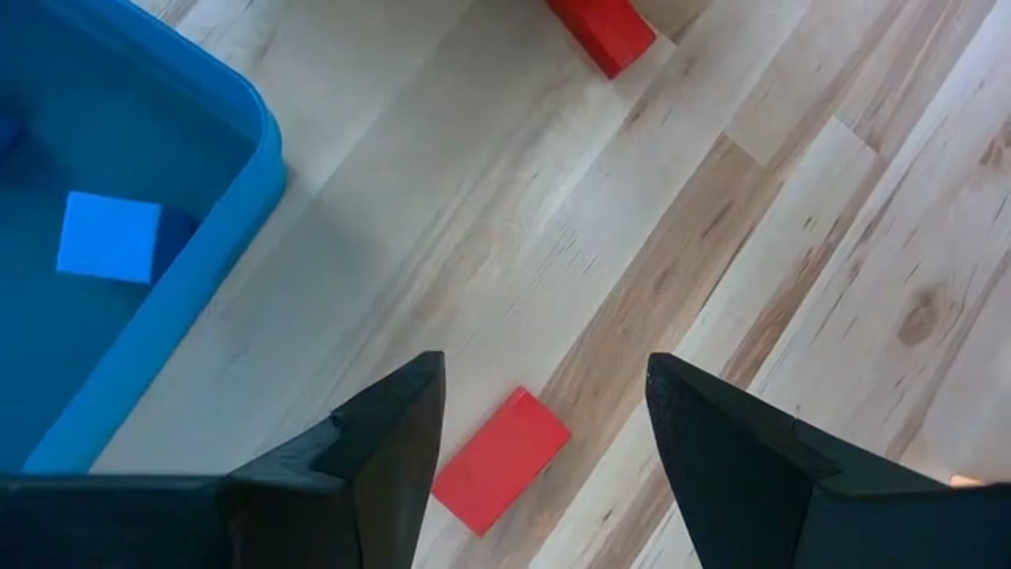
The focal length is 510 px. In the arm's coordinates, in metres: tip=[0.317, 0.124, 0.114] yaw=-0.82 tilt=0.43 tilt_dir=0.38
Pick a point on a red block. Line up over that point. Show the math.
Red block: pixel (501, 460)
Where the gripper would land: (487, 344)
Offset right in the image ≈ 0.005 m
Offset up in the image ≈ -0.049 m
Image right, in the arm's axes = (cos(yaw), sin(yaw)) = (cos(-0.82), sin(-0.82)) = (0.682, -0.731)
Image up, in the arm's axes = (-sin(yaw), cos(yaw)) = (0.731, 0.682)
Move = offset right * image right + offset up * image up = 0.005 * (0.682, -0.731) + (-0.049) * (0.731, 0.682) = (-0.032, -0.037) m
New position = tip + move = (0.317, 0.124) + (-0.032, -0.037) = (0.285, 0.087) m
Distance to move = sqrt((-0.032)^2 + (-0.037)^2) = 0.049 m
Already lined up (within 0.02 m)? 0.049 >= 0.02, so no
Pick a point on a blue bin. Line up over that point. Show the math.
Blue bin: pixel (199, 277)
Where the gripper would land: (487, 344)
Offset right in the image ≈ -0.108 m
Offset up in the image ≈ 0.028 m
Image right, in the arm's axes = (cos(yaw), sin(yaw)) = (cos(-0.82), sin(-0.82)) = (0.682, -0.731)
Image up, in the arm's axes = (-sin(yaw), cos(yaw)) = (0.731, 0.682)
Move = offset right * image right + offset up * image up = -0.108 * (0.682, -0.731) + 0.028 * (0.731, 0.682) = (-0.053, 0.098) m
New position = tip + move = (0.317, 0.124) + (-0.053, 0.098) = (0.264, 0.222) m
Distance to move = sqrt((-0.053)^2 + 0.098^2) = 0.111 m
Already lined up (within 0.02 m)? 0.111 >= 0.02, so no
